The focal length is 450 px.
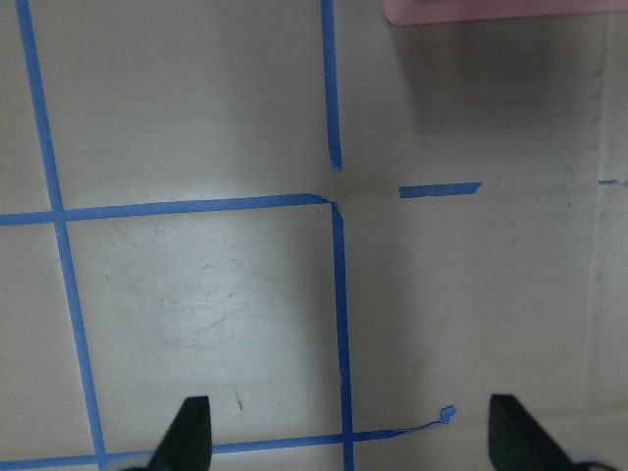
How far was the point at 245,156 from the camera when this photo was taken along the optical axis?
39.5 cm

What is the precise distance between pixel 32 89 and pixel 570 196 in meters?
0.477

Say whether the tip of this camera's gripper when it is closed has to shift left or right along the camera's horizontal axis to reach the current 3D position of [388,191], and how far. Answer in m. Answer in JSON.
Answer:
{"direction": "right", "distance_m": 0.052}

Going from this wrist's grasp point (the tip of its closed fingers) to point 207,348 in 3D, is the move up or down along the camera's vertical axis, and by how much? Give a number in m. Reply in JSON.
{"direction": "down", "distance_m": 0.048}

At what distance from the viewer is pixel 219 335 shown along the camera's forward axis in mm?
427

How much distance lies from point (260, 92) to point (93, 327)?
0.856ft

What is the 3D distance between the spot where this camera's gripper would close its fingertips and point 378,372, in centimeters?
29.7

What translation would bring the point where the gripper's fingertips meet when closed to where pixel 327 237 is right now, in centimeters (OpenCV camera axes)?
(-0.3, -5.7, 25.3)

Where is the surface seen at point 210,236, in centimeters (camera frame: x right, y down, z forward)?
(-9.5, 0.0, 40.7)

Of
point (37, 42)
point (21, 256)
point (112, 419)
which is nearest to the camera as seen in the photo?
point (37, 42)

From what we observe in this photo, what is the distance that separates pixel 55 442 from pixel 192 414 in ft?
1.332

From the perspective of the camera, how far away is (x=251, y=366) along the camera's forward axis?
1.427 ft

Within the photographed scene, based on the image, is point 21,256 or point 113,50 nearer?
point 113,50

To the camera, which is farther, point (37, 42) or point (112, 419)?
point (112, 419)

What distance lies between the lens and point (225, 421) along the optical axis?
445 mm

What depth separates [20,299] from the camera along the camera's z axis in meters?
0.409

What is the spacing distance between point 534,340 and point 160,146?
393 mm

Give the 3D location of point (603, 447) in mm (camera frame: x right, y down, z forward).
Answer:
(302, 221, 475)

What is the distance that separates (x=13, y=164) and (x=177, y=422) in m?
0.358

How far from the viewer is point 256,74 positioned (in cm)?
38.1

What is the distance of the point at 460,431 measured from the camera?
0.462 metres

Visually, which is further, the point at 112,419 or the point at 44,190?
the point at 112,419

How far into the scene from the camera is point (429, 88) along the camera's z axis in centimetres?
39.1

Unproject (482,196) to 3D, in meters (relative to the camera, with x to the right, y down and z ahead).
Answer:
(0.150, -0.037, 0.413)

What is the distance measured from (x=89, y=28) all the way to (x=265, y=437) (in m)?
0.399

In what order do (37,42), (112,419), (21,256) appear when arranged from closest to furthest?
1. (37,42)
2. (21,256)
3. (112,419)

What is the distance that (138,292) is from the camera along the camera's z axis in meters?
0.414
